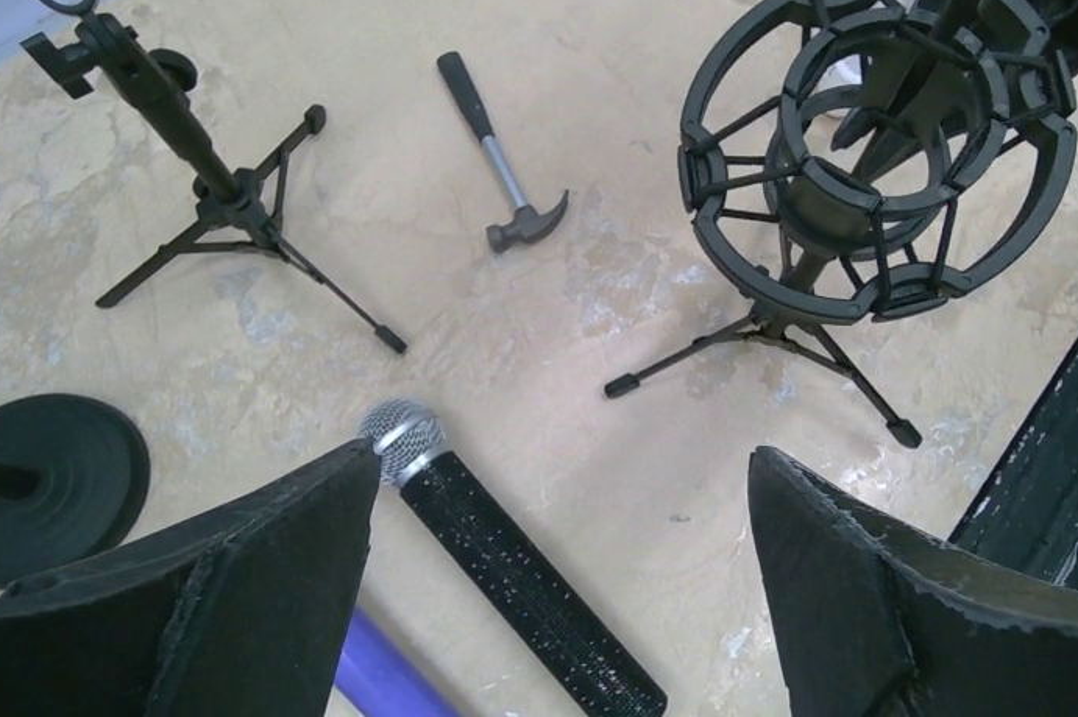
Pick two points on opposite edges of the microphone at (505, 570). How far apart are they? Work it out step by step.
Physical span ≈ 3.6 cm
Edge pixels: (483, 589), (534, 547)
Span in pixels = √((534 - 483)² + (589 - 547)²) = 66 px
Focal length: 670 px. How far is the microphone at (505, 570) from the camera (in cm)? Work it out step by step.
Distance = focal length · physical span / span in pixels = 670 · 3.6 / 66 = 36.5 cm
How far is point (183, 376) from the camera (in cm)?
41.3
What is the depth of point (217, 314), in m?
0.43
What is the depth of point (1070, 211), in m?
0.53
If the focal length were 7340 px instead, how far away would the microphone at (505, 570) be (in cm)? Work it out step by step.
Distance = focal length · physical span / span in pixels = 7340 · 3.6 / 66 = 400.4 cm
